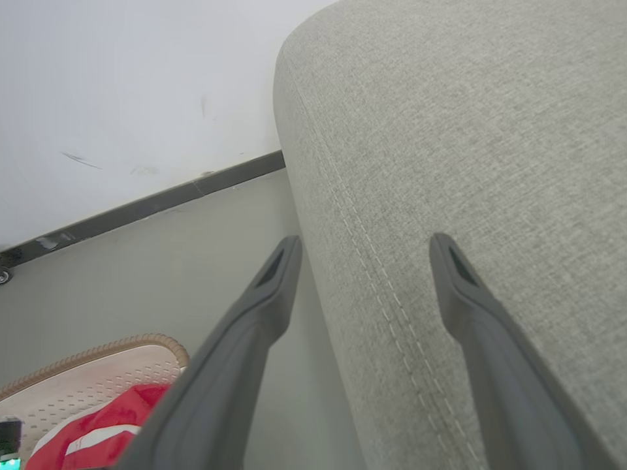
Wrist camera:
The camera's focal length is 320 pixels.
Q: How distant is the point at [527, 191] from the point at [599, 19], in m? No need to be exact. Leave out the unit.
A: 0.12
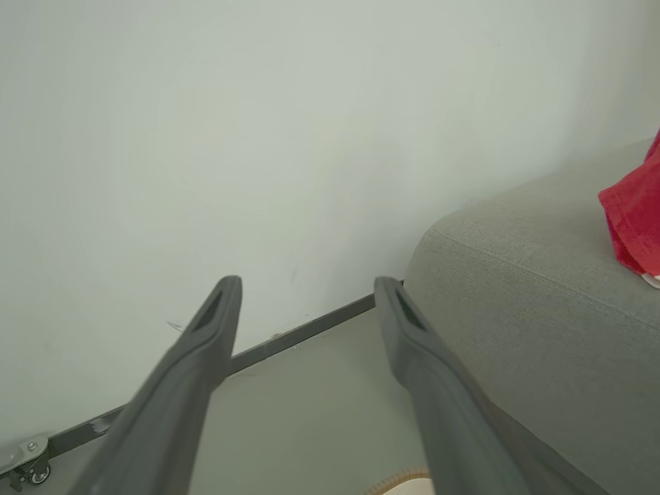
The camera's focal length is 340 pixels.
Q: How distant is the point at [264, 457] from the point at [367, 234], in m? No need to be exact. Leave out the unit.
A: 0.51
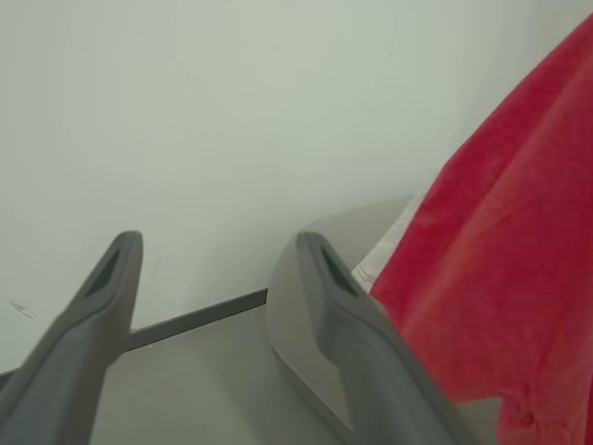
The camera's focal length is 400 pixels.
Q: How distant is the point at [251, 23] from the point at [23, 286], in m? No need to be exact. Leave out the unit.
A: 0.63
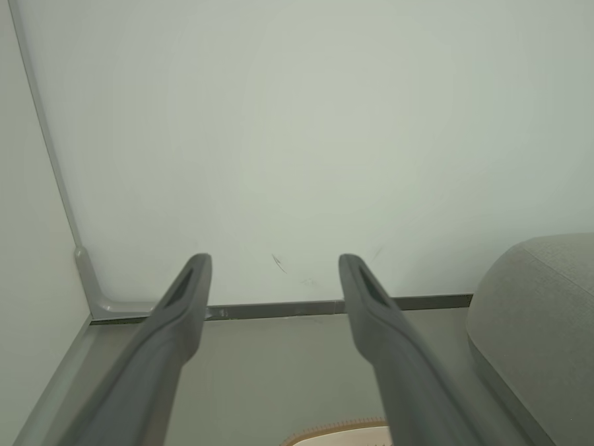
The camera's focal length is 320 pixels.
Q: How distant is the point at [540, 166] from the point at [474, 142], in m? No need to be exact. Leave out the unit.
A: 0.20
